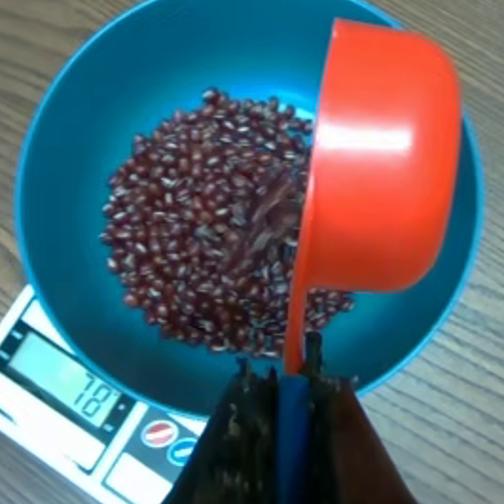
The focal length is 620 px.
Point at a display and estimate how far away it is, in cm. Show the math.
Location: (40, 362)
Endpoints: (19, 347), (109, 410)
Apparent size = √((109 − 19)² + (410 − 347)²) = 110 px
True size ≈ 5.1 cm
Distance from the camera = focal length × true size / apparent size = 620 × 5.1 / 110 = 28.7 cm
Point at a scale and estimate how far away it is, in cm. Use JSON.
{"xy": [108, 440], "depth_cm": 27.2}
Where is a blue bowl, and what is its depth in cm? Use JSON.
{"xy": [230, 33], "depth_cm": 26.8}
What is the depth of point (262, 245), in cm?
26.7
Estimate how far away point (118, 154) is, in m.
0.274
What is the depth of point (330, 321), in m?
0.267
